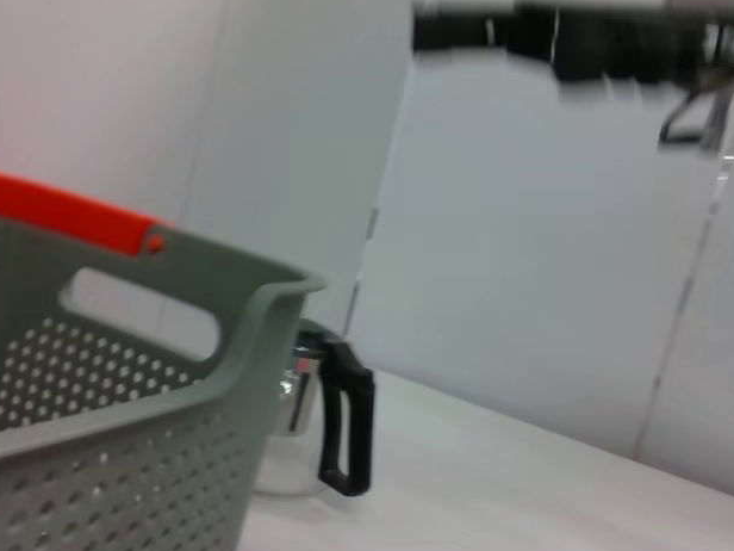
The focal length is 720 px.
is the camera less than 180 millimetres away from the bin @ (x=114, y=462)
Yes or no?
No
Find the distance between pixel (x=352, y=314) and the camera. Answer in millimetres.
980 millimetres
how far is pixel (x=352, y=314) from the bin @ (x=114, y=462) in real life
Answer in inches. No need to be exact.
30 inches
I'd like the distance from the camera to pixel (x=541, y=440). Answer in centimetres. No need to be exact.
83 centimetres
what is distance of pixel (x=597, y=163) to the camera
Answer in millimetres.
860 millimetres
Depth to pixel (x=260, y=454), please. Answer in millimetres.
326 millimetres
